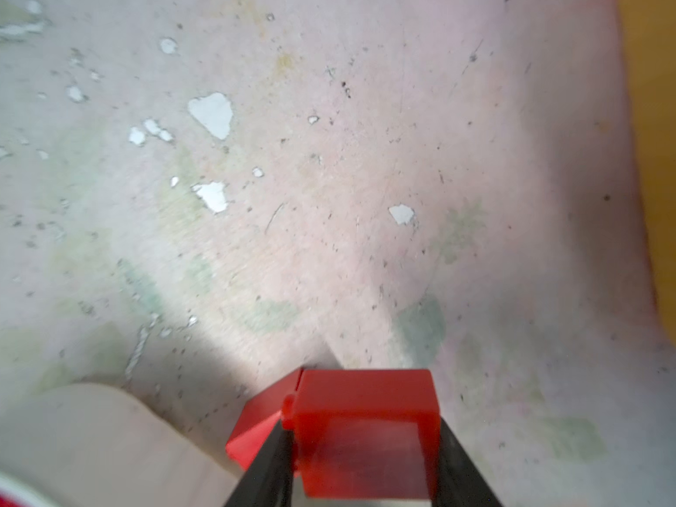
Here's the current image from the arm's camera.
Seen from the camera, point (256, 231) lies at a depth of 6.0 inches.
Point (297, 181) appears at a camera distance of 5.8 inches.
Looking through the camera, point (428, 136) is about 5.7 inches away.
